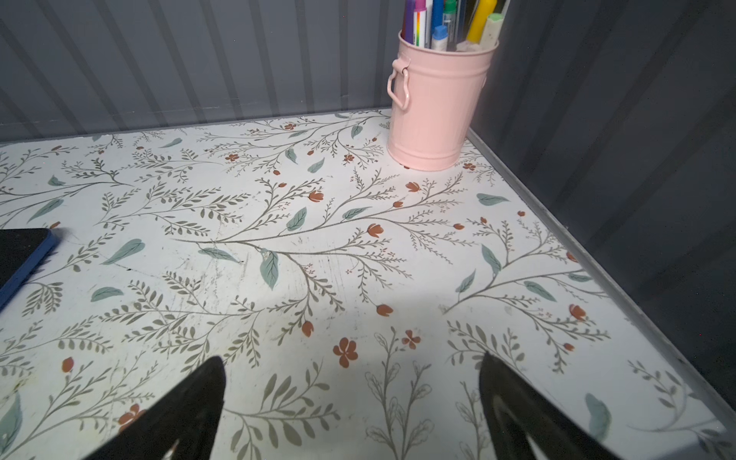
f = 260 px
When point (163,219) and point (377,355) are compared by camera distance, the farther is point (163,219).
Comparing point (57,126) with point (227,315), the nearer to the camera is point (227,315).
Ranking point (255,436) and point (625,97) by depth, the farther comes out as point (625,97).
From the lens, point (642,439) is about 14.3cm away.
